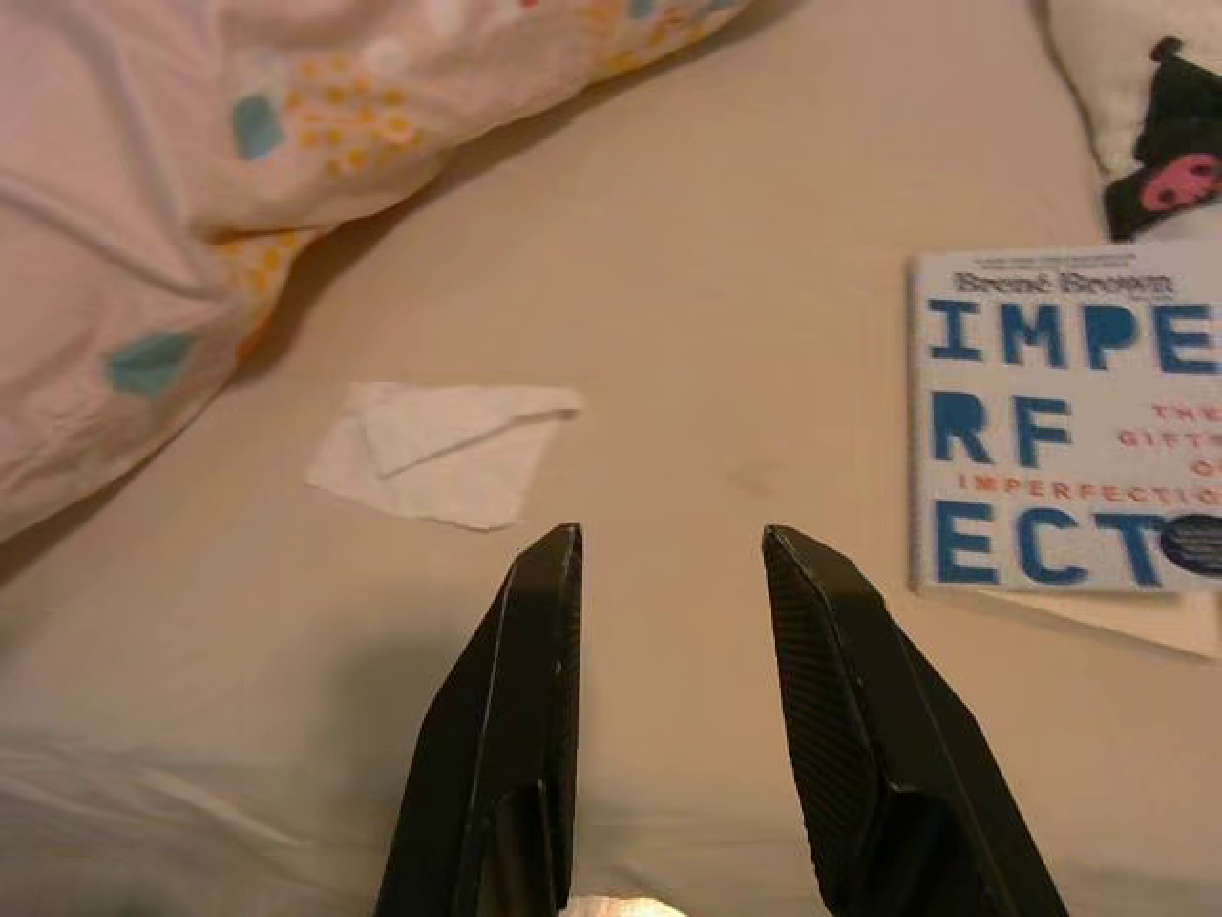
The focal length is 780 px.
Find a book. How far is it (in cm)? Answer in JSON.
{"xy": [1060, 447], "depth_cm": 33.9}
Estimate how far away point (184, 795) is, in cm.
30.7
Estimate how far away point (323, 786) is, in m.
0.302
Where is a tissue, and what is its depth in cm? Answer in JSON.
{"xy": [447, 447], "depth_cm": 35.1}
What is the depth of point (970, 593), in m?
0.332
